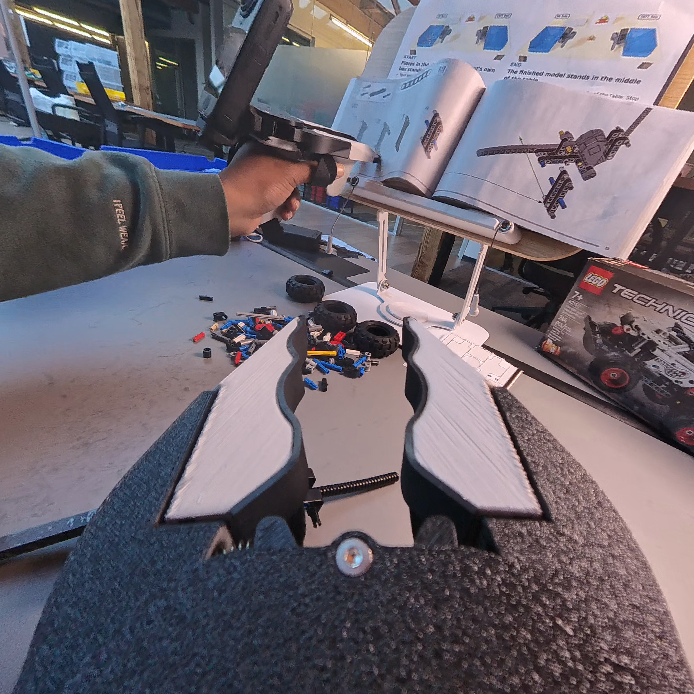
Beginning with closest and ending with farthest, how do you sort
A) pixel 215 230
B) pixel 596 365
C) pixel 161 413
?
pixel 161 413 → pixel 215 230 → pixel 596 365

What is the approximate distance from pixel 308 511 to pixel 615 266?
0.439 m

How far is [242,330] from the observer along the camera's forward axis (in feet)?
1.184

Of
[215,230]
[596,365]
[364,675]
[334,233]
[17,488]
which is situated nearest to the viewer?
[364,675]

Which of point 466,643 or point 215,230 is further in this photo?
point 215,230

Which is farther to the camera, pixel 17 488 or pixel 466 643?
pixel 17 488

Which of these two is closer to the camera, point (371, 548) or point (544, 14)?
point (371, 548)

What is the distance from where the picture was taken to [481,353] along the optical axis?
0.413 metres

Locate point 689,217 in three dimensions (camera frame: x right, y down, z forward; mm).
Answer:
(1401, -523, 1261)

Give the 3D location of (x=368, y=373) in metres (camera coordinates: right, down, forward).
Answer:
(0.024, 0.029, 0.345)

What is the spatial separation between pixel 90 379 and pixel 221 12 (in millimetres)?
7063

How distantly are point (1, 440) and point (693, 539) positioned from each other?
1.634 feet

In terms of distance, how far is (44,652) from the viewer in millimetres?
46

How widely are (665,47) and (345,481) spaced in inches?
17.70

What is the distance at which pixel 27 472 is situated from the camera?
19.8 cm

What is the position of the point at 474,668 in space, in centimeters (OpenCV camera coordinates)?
(1.6, 4.1, 4.0)

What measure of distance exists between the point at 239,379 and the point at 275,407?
1.8 centimetres

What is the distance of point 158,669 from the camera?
41 millimetres

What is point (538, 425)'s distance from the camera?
0.080 meters

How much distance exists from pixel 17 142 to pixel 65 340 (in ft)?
1.659

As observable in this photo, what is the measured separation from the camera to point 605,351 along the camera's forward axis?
1.257 feet

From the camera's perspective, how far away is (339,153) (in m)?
0.332

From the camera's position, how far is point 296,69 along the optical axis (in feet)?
14.730
